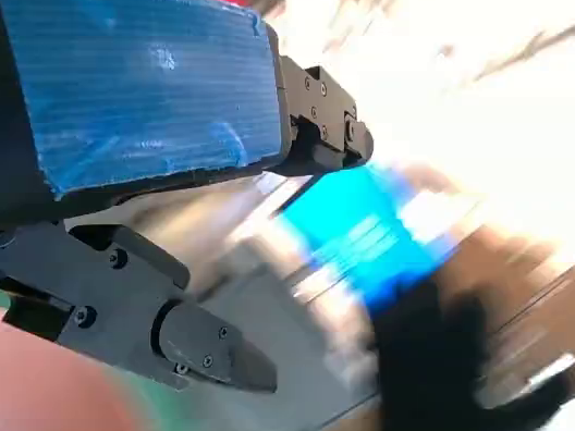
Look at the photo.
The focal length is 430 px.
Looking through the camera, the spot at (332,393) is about 1.048 metres away.
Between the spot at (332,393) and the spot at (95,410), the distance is 0.838 metres.
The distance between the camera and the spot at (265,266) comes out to 1.196 metres.
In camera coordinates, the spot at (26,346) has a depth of 0.294 metres.
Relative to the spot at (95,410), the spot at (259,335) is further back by 0.836 metres.
